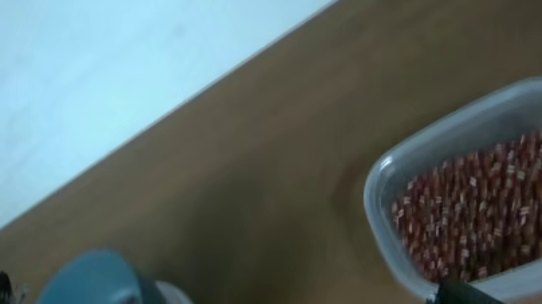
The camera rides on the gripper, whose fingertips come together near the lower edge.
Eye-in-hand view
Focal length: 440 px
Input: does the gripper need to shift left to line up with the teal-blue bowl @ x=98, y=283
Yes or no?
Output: Yes.
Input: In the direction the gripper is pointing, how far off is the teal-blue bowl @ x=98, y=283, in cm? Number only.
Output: 26.9
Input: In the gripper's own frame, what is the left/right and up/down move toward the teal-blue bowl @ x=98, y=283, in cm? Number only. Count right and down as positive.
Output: -13.3, 25.0
